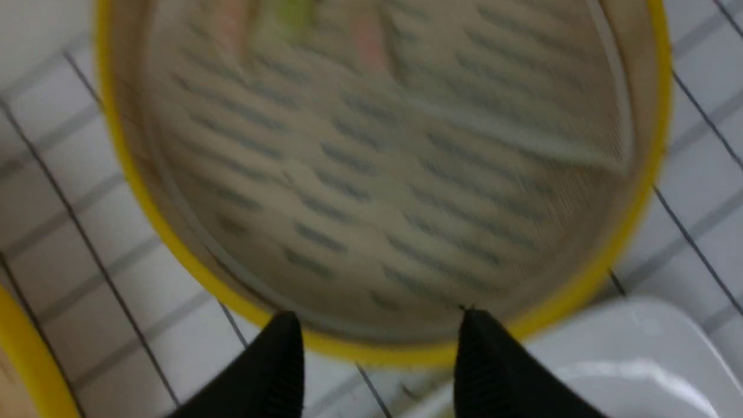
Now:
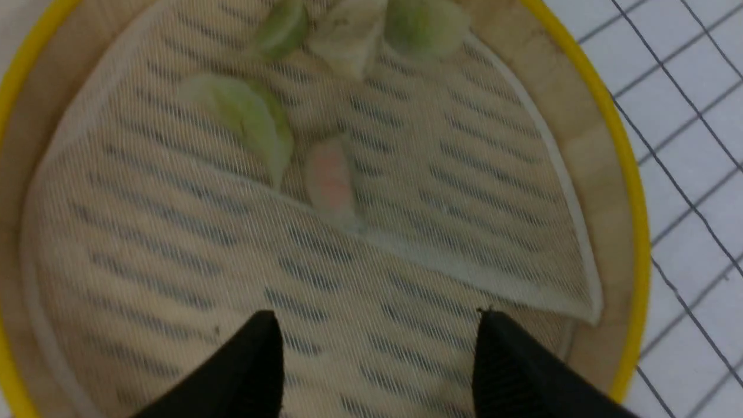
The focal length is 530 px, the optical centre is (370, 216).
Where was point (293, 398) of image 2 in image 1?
[345, 229]
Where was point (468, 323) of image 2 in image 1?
[501, 179]
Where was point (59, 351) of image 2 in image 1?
[169, 183]
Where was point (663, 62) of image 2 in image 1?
out of view
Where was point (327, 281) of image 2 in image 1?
[374, 137]
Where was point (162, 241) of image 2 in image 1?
[240, 104]
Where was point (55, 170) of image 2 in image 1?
[158, 48]
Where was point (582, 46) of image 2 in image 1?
out of view
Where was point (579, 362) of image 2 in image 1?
[603, 206]
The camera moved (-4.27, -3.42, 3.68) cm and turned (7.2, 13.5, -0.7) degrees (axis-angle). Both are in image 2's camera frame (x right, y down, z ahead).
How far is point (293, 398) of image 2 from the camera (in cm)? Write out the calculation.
Match in image 1: (345, 229)
Lens distortion: small
Corrected for the turn = (345, 229) rotated by (-7.2, -13.5, 0.7) degrees = (214, 297)
Shift in y = 297 - 398 = -101 px
Pixels from centre = 297 - 216 = 81 px
Depth = (focal length * move down - pixels from centre * move ahead) / shift = (530 * (-3.42) - 81 * 3.68) / (-101) = (-1812.6 - 298.08) / (-101) = -2110.68 / (-101) = 20.9 cm
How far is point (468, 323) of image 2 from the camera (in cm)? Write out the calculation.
Match in image 1: (501, 179)
Lens distortion: small
Corrected for the turn = (501, 179) rotated by (-7.2, -13.5, 0.7) degrees = (373, 247)
Shift in x = 373 - 468 = -95 px
Pixels from centre = 373 - 370 = 3 px
Depth = (focal length * move right - pixels from centre * move ahead) / shift = (530 * (-4.27) - 3 * 3.68) / (-95) = (-2263.1 - 11.04) / (-95) = -2274.14 / (-95) = 23.9 cm
